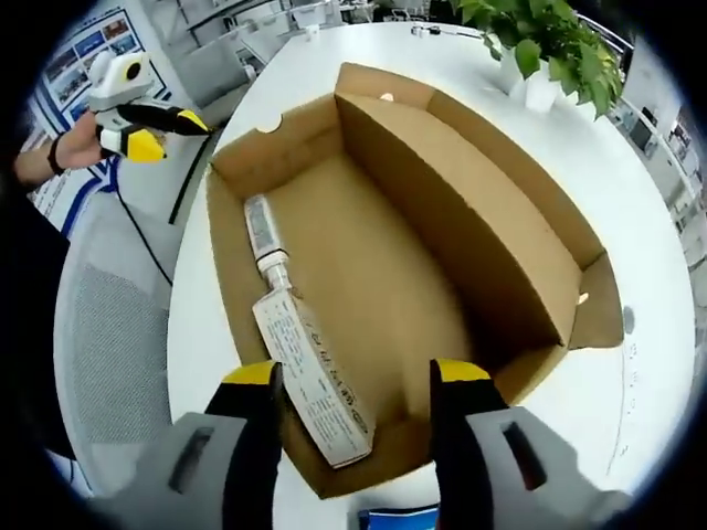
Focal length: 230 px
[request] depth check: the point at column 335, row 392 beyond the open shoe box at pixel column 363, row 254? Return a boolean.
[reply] false
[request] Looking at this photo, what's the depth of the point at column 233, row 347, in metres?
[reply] Approximately 0.198 m.
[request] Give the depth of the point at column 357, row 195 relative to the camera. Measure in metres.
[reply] About 0.242 m.
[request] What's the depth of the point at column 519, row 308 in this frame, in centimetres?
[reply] Its depth is about 11.2 cm.
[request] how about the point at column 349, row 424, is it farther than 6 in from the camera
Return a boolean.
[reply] false
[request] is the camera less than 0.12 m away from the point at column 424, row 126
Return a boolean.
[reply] false
